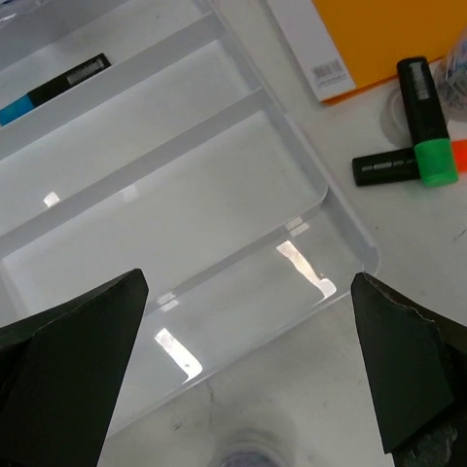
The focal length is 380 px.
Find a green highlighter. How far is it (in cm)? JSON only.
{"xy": [422, 106], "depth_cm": 28.8}
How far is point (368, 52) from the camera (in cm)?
32.5
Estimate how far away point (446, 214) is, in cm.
30.6
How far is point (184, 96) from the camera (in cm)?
33.0
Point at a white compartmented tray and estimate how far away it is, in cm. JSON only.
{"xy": [167, 167], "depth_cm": 31.9}
